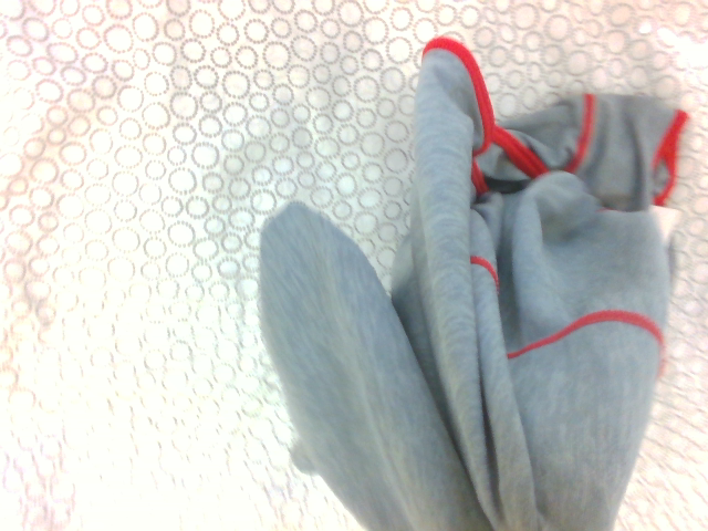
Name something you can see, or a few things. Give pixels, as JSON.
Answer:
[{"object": "shirt", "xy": [531, 365]}]

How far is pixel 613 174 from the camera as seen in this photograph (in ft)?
1.15

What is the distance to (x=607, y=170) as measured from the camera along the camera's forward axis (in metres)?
0.35
